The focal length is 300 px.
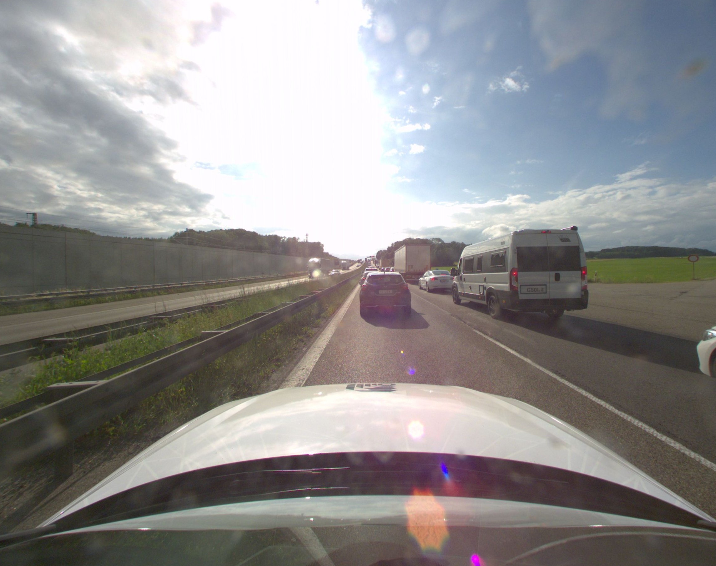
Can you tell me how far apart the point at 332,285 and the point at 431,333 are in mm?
8977

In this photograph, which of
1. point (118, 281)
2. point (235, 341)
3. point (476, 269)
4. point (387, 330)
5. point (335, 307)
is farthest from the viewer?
point (118, 281)

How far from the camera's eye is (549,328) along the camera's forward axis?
7.38 m

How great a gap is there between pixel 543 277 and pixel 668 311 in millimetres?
5589

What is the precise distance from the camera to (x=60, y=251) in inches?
986

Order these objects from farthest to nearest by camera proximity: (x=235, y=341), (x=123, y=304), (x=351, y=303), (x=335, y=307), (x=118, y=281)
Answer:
1. (x=118, y=281)
2. (x=123, y=304)
3. (x=351, y=303)
4. (x=335, y=307)
5. (x=235, y=341)

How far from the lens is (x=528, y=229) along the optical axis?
29.0 ft

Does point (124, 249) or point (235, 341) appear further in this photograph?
point (124, 249)

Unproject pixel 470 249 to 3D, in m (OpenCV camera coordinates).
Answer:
(4.26, -1.24, 11.24)

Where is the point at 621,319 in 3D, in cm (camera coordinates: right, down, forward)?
(744, 101, 838)

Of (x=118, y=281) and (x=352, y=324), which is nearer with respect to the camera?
(x=352, y=324)

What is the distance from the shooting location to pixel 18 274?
22.2 m

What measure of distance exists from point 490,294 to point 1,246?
30.7 m

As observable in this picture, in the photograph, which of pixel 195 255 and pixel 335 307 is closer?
pixel 335 307

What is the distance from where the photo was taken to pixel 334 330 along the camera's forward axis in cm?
777

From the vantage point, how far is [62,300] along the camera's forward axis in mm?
19068

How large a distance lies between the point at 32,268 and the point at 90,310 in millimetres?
11844

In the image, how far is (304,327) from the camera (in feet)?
25.3

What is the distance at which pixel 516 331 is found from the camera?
7083 millimetres

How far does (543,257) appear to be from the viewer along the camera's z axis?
25.7 feet

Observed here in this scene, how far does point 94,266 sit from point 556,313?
35286 mm

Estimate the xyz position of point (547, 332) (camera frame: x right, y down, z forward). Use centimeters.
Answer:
(441, 112, 696)

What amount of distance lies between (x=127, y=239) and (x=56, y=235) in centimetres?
702
